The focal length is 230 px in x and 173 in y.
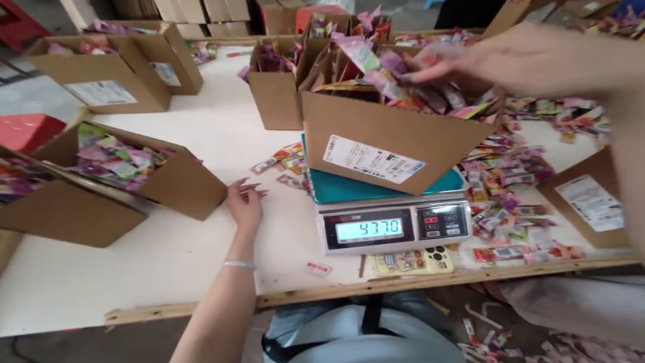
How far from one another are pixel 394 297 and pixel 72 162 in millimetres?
638

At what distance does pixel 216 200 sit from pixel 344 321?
0.364 metres

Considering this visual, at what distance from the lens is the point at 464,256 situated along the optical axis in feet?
1.415

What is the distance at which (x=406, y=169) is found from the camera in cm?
32.1

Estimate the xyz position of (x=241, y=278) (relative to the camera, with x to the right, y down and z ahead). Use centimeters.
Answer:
(-12.6, 19.9, 33.8)

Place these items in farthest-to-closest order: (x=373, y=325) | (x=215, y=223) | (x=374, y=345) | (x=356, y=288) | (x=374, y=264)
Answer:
(x=215, y=223), (x=374, y=264), (x=356, y=288), (x=373, y=325), (x=374, y=345)

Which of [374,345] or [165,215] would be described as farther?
[165,215]

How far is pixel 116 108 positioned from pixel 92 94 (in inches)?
2.26

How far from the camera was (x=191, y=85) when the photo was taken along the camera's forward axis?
72.0 centimetres

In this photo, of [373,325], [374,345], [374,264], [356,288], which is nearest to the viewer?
[374,345]

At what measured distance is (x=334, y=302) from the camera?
1.404 feet

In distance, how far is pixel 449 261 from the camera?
0.409 meters

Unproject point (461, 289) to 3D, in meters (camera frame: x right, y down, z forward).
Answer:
(0.664, 0.681, 1.047)

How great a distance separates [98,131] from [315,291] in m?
0.500

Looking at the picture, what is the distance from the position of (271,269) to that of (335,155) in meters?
0.293

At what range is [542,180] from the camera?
0.531 metres

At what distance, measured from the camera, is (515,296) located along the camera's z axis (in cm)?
83.5

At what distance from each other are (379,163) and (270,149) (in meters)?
0.406

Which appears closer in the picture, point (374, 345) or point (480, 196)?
point (374, 345)

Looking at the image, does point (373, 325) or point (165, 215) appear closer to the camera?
point (373, 325)

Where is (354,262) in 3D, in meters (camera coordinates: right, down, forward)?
(0.059, 0.199, 0.413)

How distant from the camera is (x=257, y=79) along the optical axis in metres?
0.513

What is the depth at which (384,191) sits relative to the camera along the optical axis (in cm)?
41.3
